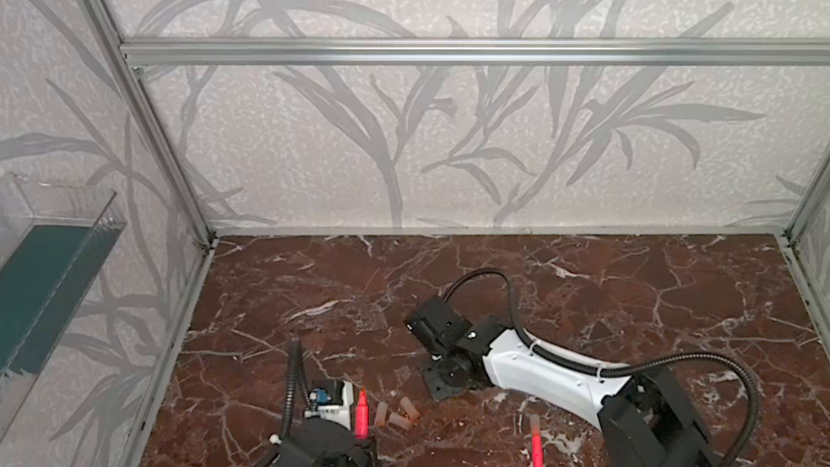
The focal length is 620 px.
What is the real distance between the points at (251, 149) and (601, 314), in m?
0.70
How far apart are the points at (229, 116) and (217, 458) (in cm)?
57.1
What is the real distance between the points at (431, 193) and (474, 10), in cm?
37.4
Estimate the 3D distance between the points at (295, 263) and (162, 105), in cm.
35.2
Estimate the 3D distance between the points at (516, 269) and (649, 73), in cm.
41.3
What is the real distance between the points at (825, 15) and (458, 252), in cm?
71.2
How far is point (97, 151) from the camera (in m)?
0.95
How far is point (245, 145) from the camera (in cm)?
112.7
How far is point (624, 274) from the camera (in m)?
1.18
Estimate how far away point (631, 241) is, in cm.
123.3
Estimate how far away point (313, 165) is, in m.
1.16
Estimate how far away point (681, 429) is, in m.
0.63
